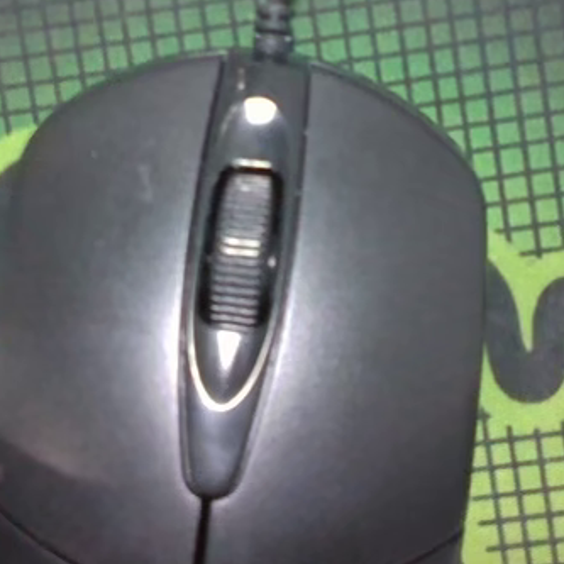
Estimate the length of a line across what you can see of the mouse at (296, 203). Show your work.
Physical size ≈ 5.6 cm
Opposite edges: (12, 191), (485, 211)
Size in the image = sqrt((485 - 12)^2 + (211 - 191)^2) = 473 px
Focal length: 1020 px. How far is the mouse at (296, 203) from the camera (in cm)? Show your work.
Distance = focal length * physical size / size in the image = 1020 * 5.6 / 473 = 12.1 cm
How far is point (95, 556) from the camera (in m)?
0.107
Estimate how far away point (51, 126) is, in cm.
12.1
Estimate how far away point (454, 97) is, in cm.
13.6
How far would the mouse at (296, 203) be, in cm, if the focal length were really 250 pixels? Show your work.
Distance = focal length * physical size / size in the image = 250 * 5.6 / 473 = 3.0 cm
